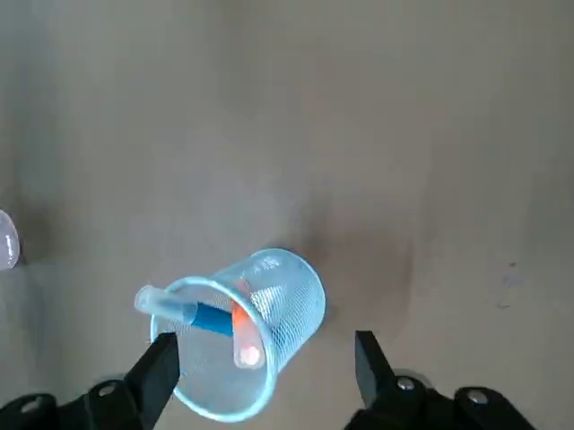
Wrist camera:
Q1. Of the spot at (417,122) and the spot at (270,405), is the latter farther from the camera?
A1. Yes.

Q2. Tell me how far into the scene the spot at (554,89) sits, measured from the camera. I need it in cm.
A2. 19.3

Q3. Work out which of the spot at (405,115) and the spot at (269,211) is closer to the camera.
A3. spot at (405,115)

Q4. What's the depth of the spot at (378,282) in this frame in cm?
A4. 24.9

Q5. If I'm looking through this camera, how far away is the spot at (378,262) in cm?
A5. 24.8

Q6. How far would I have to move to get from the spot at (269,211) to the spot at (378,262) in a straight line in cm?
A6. 9.3

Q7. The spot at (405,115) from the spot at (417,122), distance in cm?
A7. 0.9

